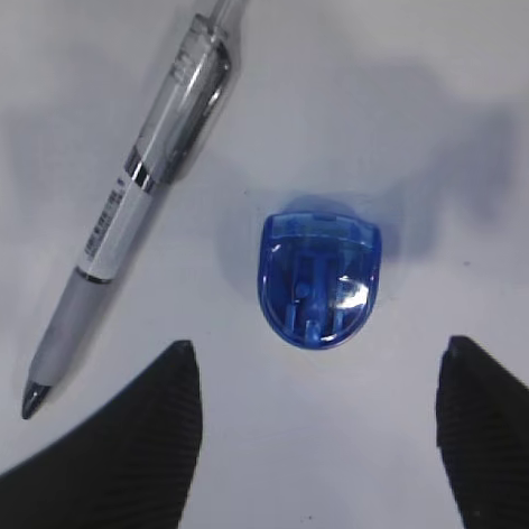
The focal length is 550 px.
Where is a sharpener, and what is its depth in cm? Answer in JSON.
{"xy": [318, 278], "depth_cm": 16.4}
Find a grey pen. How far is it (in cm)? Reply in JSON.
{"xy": [140, 205], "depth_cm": 16.7}
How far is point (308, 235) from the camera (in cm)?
16.3
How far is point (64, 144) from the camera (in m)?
0.171
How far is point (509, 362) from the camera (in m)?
0.186
